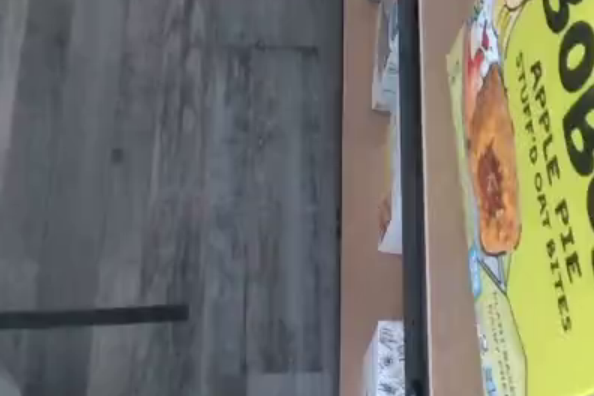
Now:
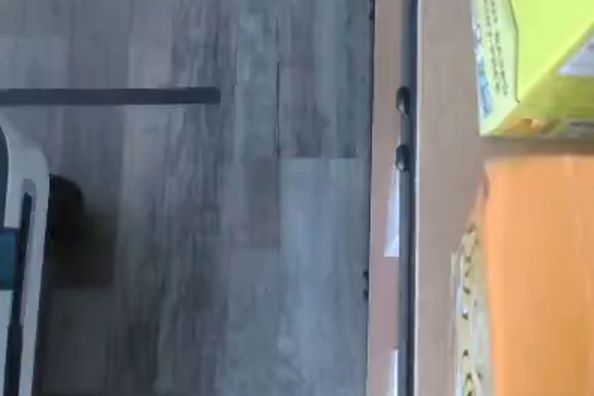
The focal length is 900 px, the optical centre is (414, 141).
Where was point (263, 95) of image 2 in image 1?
[231, 311]
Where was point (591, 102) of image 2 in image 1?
out of view
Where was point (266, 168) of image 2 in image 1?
[233, 386]
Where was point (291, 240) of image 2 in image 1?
out of view
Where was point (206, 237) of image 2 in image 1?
out of view
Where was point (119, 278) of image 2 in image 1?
out of view
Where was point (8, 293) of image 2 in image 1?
out of view
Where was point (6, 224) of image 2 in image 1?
out of view
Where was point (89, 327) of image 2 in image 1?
out of view
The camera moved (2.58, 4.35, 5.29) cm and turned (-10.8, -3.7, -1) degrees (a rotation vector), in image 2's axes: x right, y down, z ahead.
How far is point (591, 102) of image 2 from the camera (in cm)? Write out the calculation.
In image 1: out of view, so can't triangulate
Depth ≈ 24.0 cm
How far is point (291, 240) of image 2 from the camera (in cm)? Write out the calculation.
In image 1: out of view, so can't triangulate
Depth ≈ 98.1 cm
